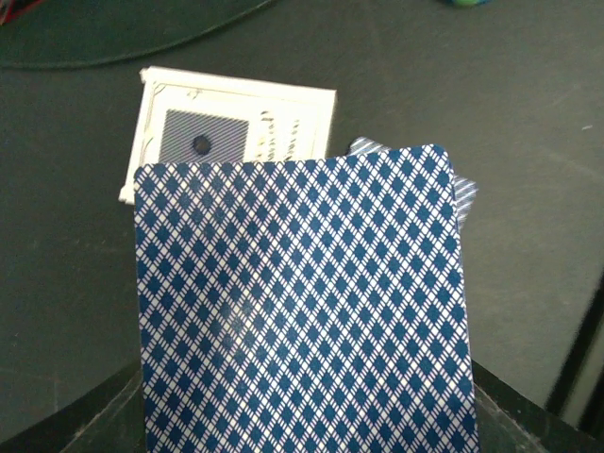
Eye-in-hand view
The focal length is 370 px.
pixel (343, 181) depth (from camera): 7 cm
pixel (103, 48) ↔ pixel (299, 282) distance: 19 cm
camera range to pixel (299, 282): 7 cm
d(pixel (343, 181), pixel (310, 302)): 2 cm
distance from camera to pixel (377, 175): 7 cm
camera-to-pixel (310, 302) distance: 7 cm
